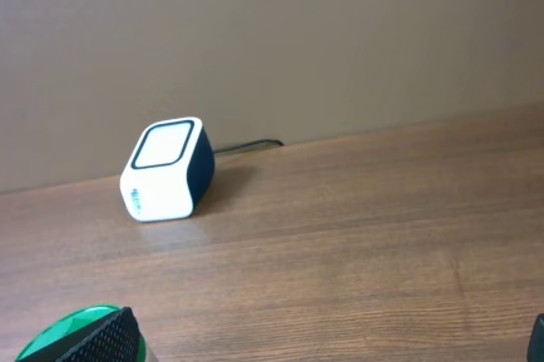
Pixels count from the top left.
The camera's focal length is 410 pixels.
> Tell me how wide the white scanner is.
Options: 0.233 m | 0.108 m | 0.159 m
0.108 m
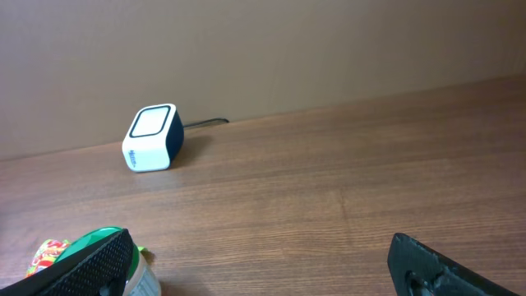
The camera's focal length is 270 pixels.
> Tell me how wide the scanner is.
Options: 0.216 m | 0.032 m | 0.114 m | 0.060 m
0.114 m
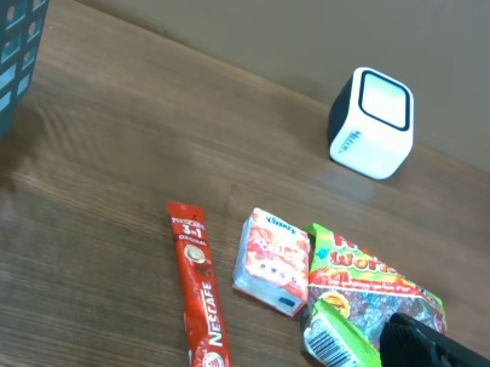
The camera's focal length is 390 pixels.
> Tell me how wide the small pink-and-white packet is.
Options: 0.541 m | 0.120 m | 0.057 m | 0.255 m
0.057 m
